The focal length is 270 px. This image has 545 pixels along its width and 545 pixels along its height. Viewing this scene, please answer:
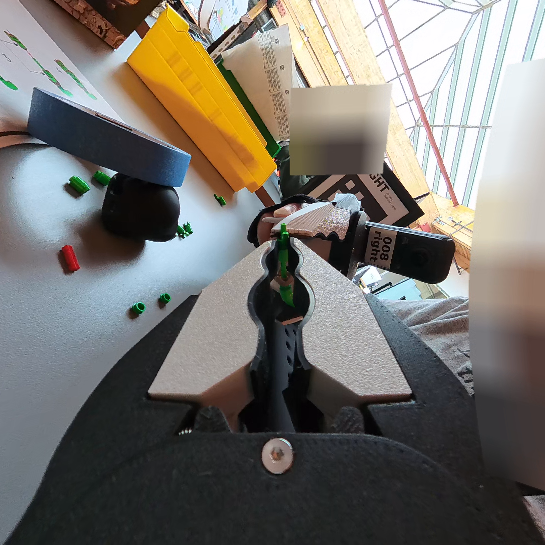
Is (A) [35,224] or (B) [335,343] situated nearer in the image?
(B) [335,343]

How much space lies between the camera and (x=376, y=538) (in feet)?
0.134

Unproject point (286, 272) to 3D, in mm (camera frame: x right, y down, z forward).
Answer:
(8, -1, 148)

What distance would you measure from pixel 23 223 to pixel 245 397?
0.155 metres

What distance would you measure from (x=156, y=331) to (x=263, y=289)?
3.8 centimetres

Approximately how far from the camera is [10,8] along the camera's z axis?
0.241m

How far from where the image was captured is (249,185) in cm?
55.5

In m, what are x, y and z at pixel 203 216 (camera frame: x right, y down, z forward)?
(-0.087, -0.074, 0.355)

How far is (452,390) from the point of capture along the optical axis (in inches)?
2.49

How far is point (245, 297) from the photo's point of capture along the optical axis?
0.095 m

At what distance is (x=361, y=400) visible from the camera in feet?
0.207

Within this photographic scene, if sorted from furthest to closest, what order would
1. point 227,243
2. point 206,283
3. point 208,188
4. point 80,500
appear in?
point 208,188 > point 227,243 > point 206,283 > point 80,500

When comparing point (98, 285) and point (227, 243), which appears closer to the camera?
point (98, 285)

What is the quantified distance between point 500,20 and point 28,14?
7360mm

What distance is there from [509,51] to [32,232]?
7.374 metres

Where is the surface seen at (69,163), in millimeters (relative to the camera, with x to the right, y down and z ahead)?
(-145, -79, 201)

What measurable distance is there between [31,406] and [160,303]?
0.097 m

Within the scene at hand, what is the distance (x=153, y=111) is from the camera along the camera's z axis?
412 mm

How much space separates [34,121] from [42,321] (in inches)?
4.63

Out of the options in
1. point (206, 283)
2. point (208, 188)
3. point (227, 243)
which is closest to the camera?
point (206, 283)

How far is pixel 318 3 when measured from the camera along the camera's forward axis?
4.772m

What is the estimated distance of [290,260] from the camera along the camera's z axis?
0.126 metres
